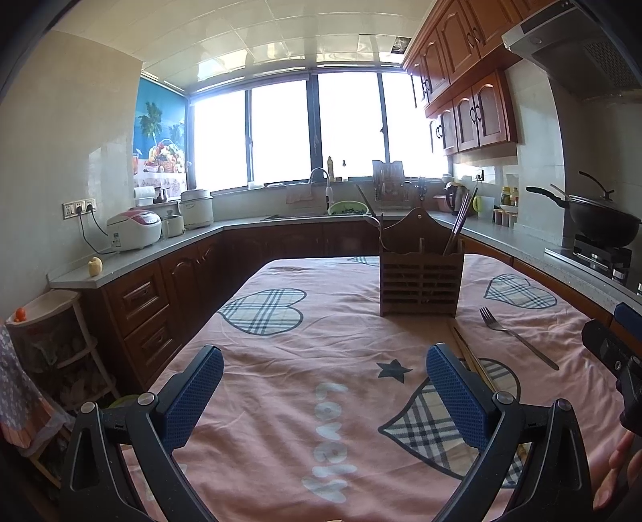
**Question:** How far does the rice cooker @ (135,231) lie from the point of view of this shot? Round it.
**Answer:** Looks like 40 in.

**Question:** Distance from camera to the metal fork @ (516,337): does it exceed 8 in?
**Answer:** Yes

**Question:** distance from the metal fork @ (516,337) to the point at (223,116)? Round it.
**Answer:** I'd say 111 in.

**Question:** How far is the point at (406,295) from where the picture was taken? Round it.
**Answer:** Looks like 16 in.

